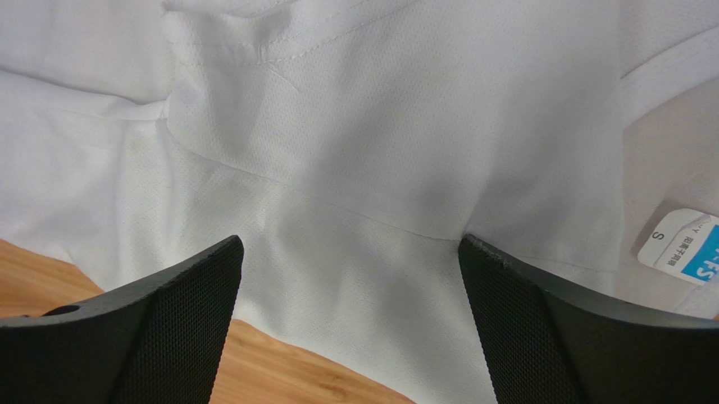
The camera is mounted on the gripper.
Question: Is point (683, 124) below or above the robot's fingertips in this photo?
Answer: above

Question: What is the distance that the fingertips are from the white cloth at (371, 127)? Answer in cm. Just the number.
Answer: 4.7

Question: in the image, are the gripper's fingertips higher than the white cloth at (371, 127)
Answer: no

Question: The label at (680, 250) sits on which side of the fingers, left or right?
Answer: right

